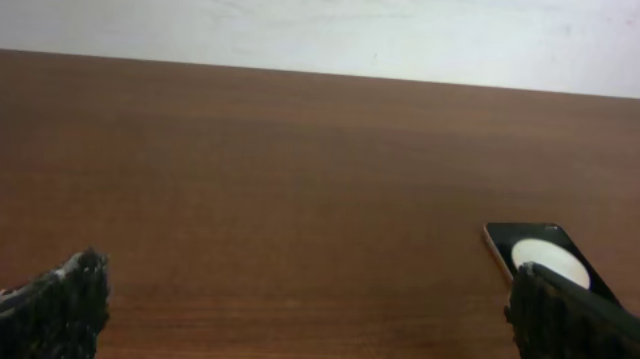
**Question:** How far is it from the fingertips to the phone in cm? Reply in plain English.
**Answer:** Right now, the phone is 31.6 centimeters from the gripper tips.

